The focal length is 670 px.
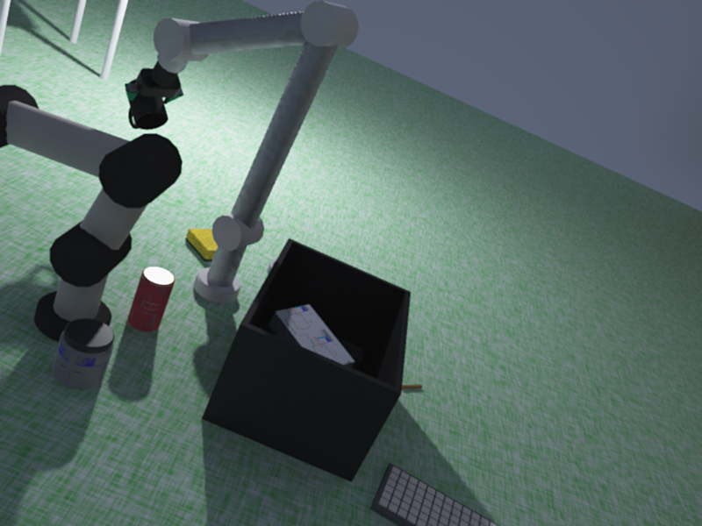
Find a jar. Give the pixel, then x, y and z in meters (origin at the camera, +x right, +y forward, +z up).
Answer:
(83, 353), at (-0.449, 1.129, -0.153)

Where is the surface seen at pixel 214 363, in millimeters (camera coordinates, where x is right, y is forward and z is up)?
(-280, 1378, -206)

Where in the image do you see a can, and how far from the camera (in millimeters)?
(151, 299), 1332 millimeters

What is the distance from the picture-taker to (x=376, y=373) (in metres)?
1.42

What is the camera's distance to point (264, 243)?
1930 millimetres

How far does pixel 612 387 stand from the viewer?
204.6 cm

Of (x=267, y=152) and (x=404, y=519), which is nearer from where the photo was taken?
(x=404, y=519)

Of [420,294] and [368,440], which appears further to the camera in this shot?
[420,294]

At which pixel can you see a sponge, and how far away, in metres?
(202,243), 1.714 metres

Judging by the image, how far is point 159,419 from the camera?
3.884 ft

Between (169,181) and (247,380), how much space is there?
0.37m

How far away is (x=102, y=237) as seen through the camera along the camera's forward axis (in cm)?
117.8

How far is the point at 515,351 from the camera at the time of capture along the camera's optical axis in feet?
6.50

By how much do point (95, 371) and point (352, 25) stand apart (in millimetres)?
805

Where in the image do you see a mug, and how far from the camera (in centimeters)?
(146, 107), 154.3 centimeters

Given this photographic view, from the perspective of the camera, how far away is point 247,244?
1.52 metres

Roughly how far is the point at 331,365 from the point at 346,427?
130 mm

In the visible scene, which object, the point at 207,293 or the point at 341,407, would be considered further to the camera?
the point at 207,293

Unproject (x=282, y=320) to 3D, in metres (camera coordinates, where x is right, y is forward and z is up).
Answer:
(-0.137, 1.337, -0.114)

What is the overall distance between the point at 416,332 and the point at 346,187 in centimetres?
94.4

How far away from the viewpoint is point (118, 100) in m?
2.44
